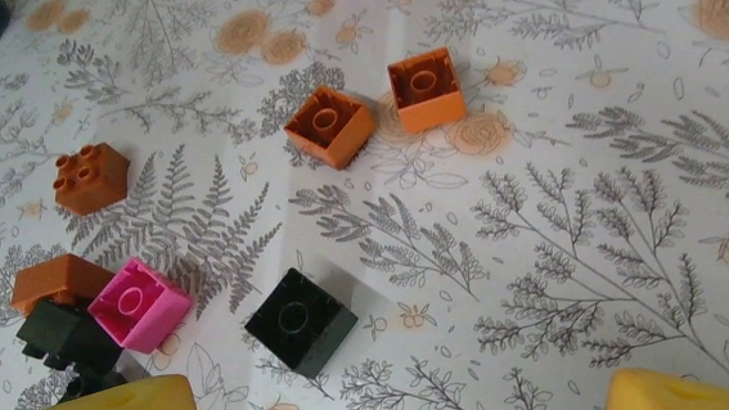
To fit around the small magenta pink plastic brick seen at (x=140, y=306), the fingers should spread 0.037 metres.
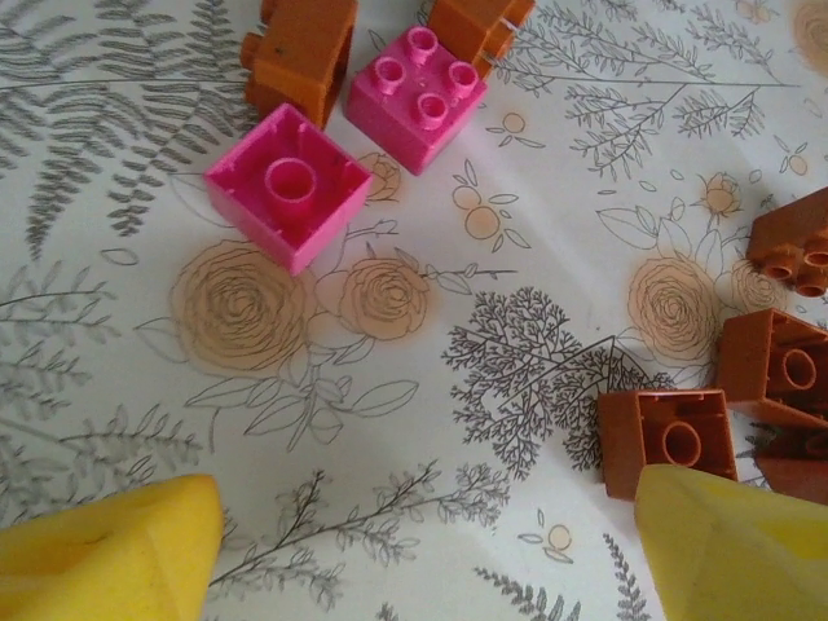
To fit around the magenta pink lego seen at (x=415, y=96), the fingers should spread 0.032 metres.
